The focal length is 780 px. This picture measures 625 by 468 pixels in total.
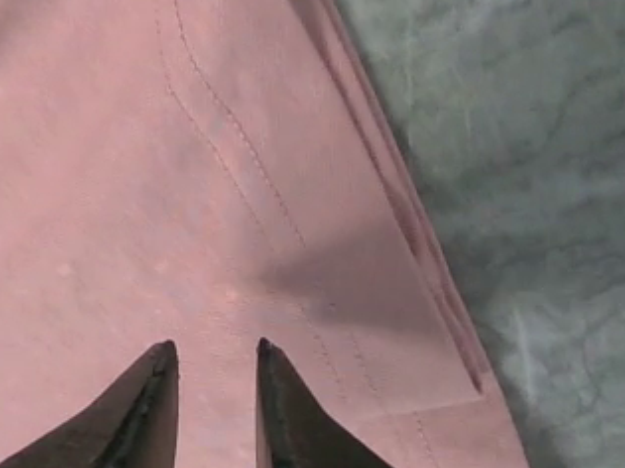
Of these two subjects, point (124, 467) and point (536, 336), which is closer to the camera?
point (124, 467)

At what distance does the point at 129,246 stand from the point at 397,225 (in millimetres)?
61

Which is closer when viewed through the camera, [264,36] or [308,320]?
[264,36]

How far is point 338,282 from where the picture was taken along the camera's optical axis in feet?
0.544

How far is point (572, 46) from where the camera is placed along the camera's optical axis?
5.41 inches

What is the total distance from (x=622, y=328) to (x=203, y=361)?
9.0 cm

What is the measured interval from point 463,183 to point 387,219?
0.016 metres

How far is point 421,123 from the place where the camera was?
149 mm

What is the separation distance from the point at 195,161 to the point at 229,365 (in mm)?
50

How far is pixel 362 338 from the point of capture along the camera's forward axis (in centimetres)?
17.0

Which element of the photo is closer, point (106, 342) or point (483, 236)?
point (483, 236)

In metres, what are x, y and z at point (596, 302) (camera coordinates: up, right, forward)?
(-0.013, 0.054, 0.155)

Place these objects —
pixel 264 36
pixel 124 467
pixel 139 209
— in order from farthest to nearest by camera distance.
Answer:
pixel 139 209 → pixel 264 36 → pixel 124 467

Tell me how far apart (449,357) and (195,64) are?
80mm

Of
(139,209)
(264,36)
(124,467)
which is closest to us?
(124,467)

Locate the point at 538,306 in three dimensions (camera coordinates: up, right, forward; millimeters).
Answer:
(-14, 44, 158)

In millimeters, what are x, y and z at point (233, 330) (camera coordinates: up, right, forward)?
(-22, -18, 177)

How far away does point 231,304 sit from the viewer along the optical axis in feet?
0.572

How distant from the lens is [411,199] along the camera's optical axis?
15.5cm

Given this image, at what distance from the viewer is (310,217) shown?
16.1cm

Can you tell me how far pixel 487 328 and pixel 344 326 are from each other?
1.17 inches

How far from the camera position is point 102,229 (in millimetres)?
174

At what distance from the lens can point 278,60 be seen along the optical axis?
0.489ft
